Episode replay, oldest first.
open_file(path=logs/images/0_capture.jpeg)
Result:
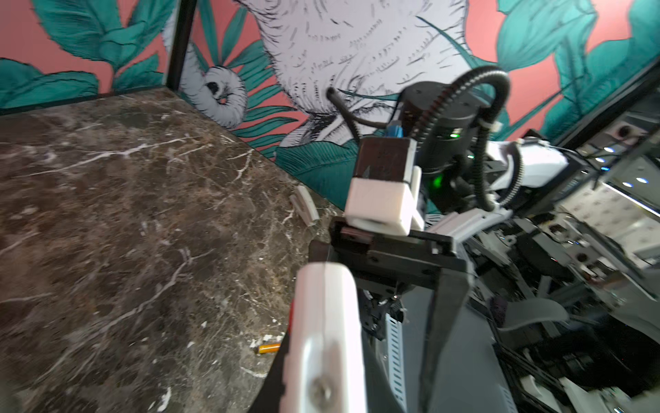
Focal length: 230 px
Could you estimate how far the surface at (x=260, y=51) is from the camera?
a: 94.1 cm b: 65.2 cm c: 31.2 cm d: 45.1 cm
b
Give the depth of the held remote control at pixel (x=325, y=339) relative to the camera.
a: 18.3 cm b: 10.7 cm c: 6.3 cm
c
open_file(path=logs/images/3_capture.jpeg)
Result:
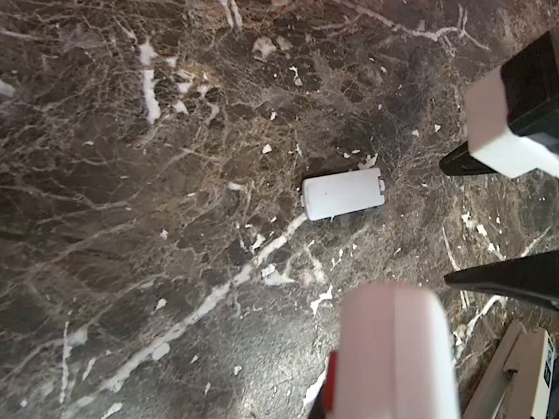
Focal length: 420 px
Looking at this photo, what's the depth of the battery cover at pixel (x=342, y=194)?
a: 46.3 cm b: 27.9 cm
b
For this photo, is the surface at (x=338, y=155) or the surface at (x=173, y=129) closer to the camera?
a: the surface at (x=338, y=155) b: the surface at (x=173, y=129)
b
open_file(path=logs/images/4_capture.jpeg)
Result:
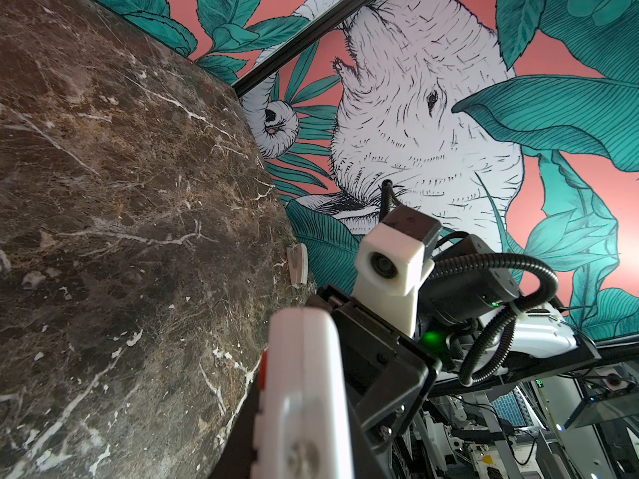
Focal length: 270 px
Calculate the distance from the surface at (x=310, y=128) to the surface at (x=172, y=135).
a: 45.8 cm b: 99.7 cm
a
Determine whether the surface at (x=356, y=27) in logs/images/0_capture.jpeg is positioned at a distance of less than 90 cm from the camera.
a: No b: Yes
b
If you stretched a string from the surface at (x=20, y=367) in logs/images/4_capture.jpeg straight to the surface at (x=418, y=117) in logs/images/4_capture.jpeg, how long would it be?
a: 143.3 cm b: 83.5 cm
b
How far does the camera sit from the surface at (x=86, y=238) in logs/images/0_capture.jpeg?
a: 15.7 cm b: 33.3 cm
b
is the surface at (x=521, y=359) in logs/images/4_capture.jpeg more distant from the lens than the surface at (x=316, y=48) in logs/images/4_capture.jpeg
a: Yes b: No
b
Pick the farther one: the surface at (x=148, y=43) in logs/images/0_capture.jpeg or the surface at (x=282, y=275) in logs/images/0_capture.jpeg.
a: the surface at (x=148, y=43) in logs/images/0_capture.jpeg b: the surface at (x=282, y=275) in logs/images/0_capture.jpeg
a
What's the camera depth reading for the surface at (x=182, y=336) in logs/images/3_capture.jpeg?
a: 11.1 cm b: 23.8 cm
b
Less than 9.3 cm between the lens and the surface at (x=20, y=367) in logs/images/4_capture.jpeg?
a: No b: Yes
a
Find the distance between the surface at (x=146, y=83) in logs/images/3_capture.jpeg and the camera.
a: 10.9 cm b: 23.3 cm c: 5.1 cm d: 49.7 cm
b
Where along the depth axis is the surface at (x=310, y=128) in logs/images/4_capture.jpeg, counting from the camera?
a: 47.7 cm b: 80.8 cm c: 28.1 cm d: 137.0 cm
b
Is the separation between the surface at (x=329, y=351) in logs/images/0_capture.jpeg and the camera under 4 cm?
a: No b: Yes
a
